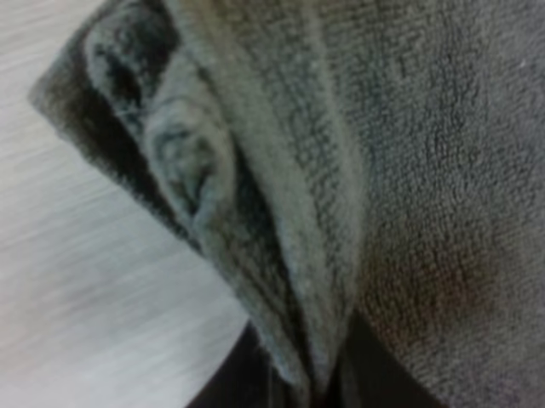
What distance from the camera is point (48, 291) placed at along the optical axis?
155 millimetres

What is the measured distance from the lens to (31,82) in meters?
0.142

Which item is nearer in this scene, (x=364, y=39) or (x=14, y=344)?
(x=364, y=39)

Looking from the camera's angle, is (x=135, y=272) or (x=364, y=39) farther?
(x=135, y=272)

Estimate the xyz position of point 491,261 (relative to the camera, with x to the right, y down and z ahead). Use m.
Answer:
(0.054, 0.013, 0.136)

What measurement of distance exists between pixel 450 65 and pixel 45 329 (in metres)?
0.136

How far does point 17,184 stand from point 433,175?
0.372 feet

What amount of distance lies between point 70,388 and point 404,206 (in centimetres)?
11.7

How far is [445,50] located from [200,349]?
0.112 meters

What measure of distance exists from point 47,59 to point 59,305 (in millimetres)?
71

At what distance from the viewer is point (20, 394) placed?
16.1 cm

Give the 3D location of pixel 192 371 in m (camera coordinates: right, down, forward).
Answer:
(-0.029, 0.051, 0.166)

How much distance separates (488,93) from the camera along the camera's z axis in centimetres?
12.7

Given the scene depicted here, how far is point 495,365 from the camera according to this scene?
0.465ft

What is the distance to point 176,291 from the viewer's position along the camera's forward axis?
15.9 cm

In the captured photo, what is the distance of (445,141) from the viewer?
12.7 centimetres

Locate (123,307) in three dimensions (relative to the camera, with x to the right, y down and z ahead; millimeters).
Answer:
(-49, 29, 159)

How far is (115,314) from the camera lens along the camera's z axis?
0.159 metres

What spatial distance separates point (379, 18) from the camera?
0.116m

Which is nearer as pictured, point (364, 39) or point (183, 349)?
point (364, 39)

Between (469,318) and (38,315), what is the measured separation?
124 mm
